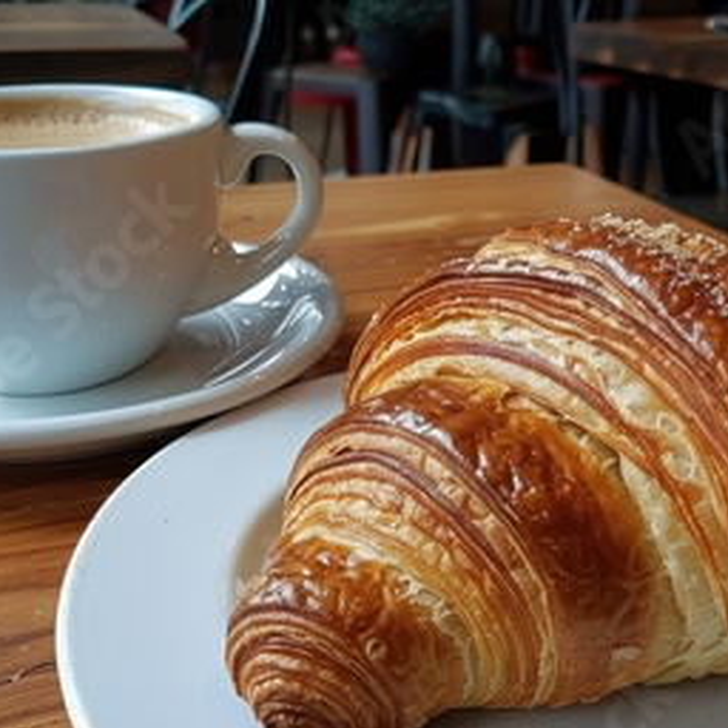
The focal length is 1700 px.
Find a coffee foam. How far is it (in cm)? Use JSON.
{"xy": [18, 123], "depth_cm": 45.8}
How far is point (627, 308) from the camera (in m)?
0.34
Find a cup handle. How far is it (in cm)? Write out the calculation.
Location: (291, 228)
Endpoints: (228, 300), (288, 132)
Size in pixels = √((288 − 228)² + (300 − 132)²) = 178 px
Real size ≈ 4.8 cm
Depth = focal length × real size ÷ size in pixels = 1700 × 4.8 ÷ 178 = 45.8 cm
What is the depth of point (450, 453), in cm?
33.2
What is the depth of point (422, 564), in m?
0.33
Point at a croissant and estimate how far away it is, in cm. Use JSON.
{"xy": [578, 490], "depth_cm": 33.1}
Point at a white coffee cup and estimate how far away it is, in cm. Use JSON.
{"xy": [49, 223], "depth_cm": 39.9}
